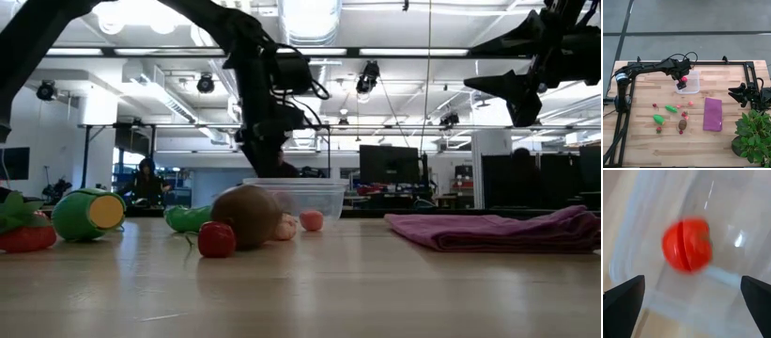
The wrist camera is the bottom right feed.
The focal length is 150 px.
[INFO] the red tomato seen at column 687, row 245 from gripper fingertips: 5 centimetres
